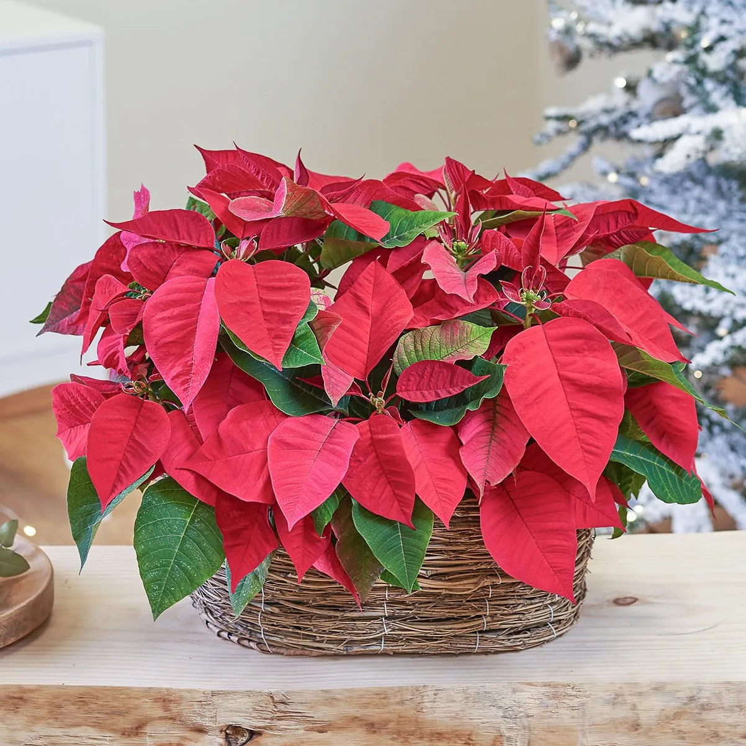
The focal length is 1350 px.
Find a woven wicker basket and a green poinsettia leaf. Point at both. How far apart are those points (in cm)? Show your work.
Woven wicker basket: at (398, 615), depth: about 104.5 cm
Green poinsettia leaf: at (175, 543), depth: about 95.7 cm
Gap across the image: about 17.3 cm
Depth gap = 104.5 - 95.7 = 8.8 cm
Total distance = sqrt(gap across the image^2 + depth gap^2) = sqrt(17.3^2 + 8.8^2) = 19.4 cm
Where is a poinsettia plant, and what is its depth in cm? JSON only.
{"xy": [369, 372], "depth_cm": 97.6}
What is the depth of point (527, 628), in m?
1.075
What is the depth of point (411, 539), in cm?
96.3
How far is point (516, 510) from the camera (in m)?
0.980
